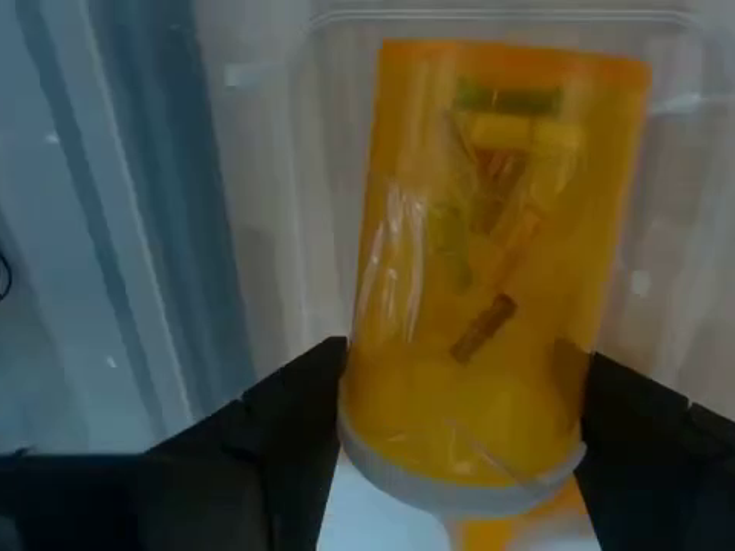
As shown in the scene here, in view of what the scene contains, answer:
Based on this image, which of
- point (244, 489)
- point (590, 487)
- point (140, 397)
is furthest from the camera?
point (140, 397)

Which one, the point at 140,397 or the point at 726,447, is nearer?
the point at 726,447

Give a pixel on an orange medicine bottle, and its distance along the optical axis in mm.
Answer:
[493,230], 68 mm

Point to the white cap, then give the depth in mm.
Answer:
[446,507], 70 mm

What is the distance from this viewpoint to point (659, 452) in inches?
2.52

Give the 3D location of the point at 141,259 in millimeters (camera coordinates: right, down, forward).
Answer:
(-81, -6, 187)

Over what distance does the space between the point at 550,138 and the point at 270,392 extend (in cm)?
5.6

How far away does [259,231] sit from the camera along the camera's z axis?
16.4 cm

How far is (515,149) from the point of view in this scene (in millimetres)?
67

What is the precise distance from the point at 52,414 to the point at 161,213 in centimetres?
14.7

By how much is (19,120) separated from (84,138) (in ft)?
0.09

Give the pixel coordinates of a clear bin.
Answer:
[224,230]

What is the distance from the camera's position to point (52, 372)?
0.24m

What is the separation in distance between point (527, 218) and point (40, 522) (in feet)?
0.20

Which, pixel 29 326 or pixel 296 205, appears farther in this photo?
pixel 29 326

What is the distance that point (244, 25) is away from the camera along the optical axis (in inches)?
5.35

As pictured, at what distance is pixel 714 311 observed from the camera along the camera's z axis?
4.86 inches

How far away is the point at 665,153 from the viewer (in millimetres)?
112

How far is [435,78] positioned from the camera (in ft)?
0.23

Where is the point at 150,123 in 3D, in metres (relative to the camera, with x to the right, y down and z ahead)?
(-0.067, -0.047, 0.160)
